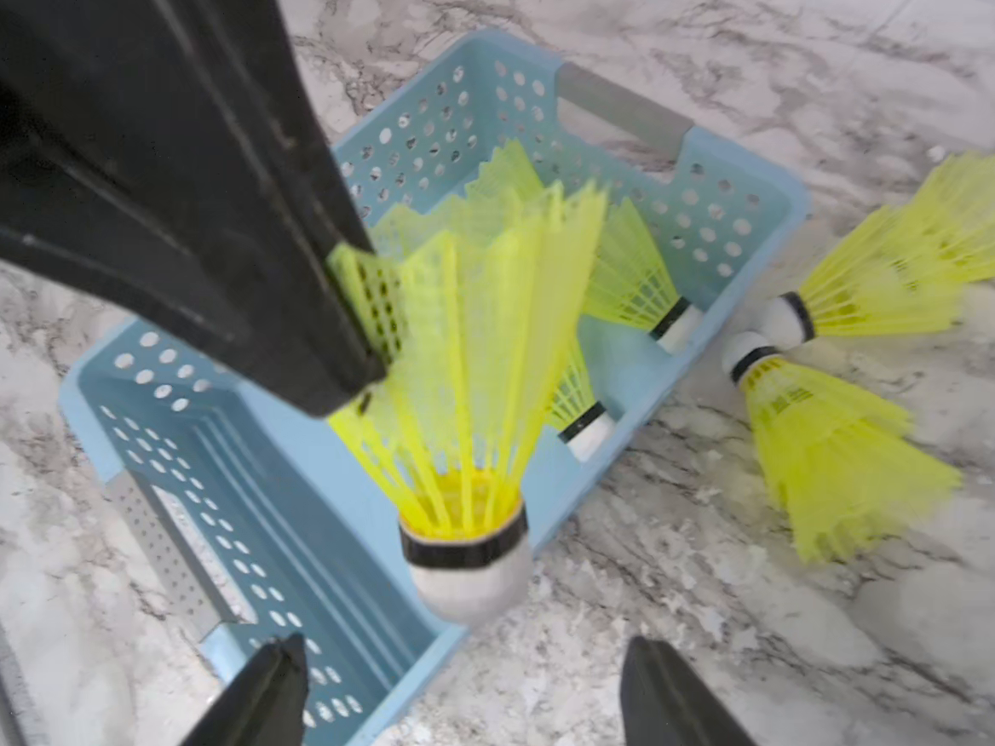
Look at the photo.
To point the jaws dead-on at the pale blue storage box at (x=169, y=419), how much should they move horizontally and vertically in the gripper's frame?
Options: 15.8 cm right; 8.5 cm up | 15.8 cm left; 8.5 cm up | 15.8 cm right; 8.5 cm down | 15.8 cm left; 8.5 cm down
15.8 cm left; 8.5 cm down
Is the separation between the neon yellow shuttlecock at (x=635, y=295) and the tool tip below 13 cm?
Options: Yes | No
No
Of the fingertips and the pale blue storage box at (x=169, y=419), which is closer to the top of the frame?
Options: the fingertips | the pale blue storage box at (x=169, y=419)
the pale blue storage box at (x=169, y=419)
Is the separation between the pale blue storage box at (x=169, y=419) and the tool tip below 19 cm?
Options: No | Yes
No
